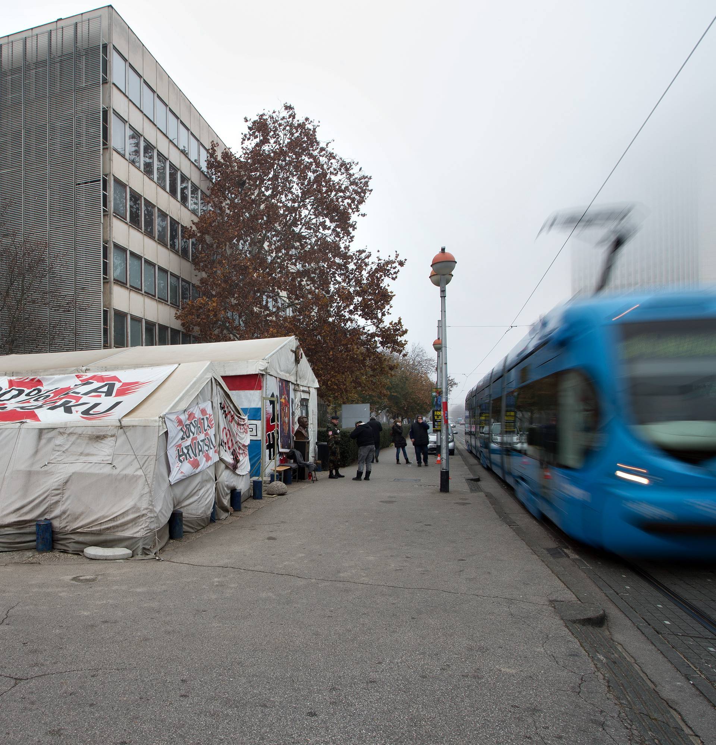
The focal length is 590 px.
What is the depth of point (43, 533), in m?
7.098
